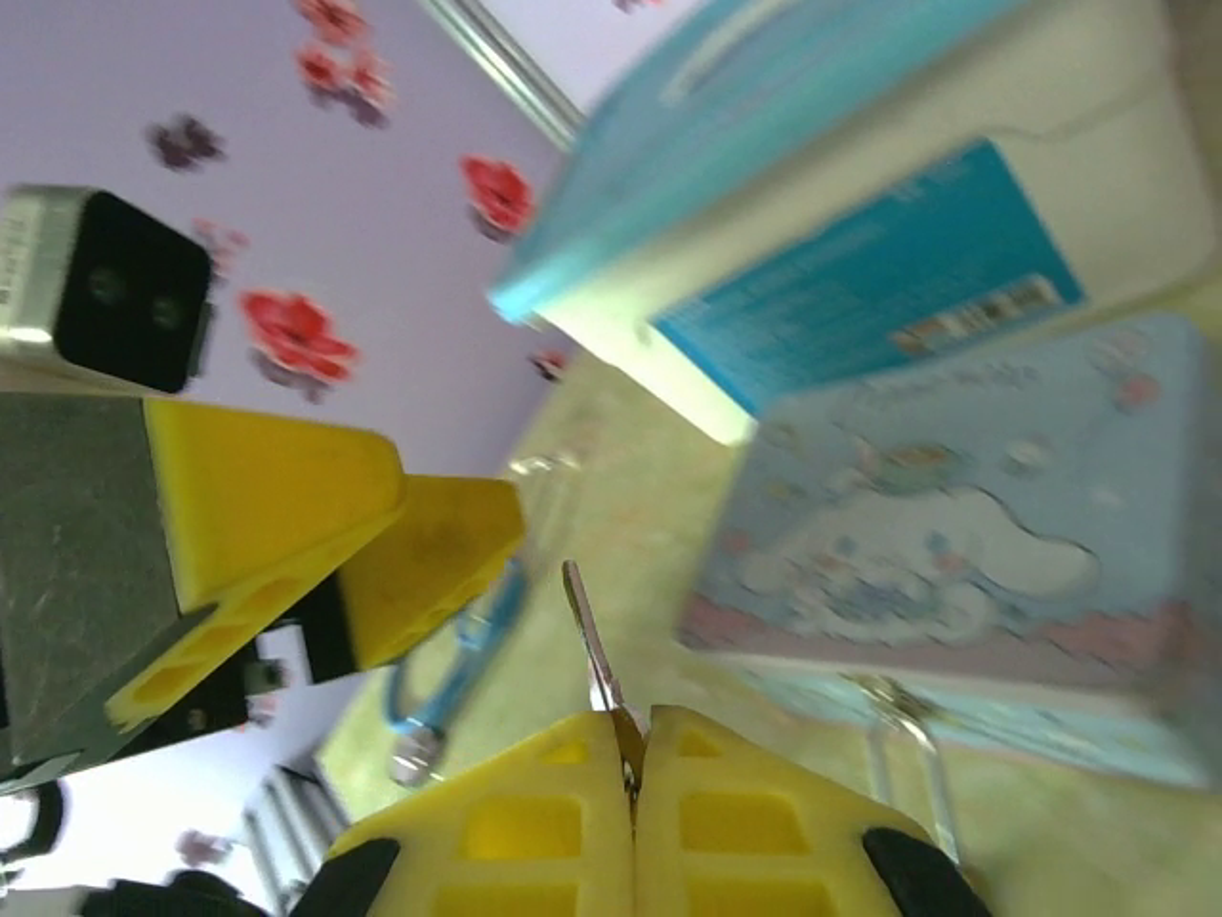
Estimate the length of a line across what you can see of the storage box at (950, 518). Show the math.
Actual size ≈ 13.6 cm
Edge pixels: (950, 360), (950, 736)
Apparent size = 736 − 360 = 376 px
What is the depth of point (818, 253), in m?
0.339
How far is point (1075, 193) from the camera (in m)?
0.290
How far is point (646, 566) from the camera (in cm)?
47.9
